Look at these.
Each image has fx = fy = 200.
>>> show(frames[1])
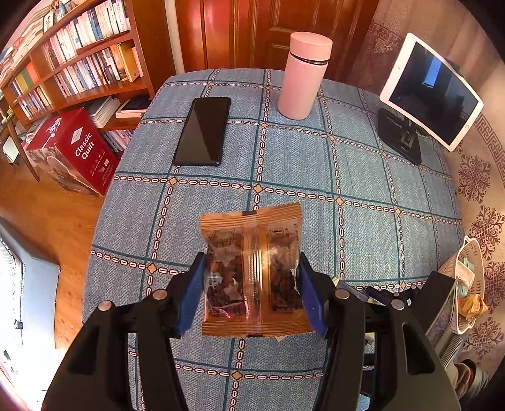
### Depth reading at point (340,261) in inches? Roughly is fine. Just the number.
10

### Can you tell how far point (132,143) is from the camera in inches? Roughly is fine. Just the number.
12

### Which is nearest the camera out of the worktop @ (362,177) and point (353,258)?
point (353,258)

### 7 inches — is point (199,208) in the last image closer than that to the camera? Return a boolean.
False

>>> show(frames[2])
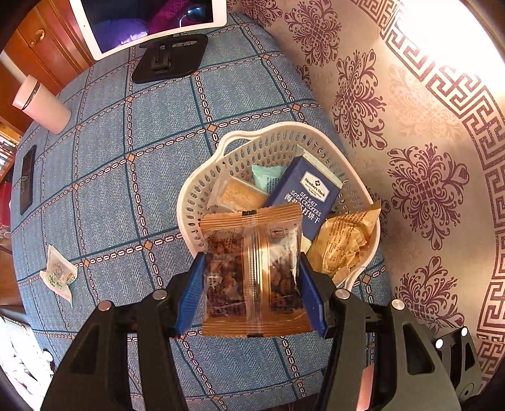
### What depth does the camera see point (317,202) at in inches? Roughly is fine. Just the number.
7

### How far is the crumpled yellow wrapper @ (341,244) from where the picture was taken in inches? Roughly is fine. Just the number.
6

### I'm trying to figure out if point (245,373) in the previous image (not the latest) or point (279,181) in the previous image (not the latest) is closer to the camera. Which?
point (245,373) in the previous image (not the latest)

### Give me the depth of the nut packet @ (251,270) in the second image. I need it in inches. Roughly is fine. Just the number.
4

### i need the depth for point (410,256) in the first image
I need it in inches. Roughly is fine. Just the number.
10

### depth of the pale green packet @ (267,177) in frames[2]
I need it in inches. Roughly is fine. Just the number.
7

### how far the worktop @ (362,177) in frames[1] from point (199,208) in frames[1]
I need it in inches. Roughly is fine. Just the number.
11

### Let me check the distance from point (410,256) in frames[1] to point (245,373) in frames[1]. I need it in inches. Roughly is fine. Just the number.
12

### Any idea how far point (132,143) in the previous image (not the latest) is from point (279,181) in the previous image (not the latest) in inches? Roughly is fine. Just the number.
11

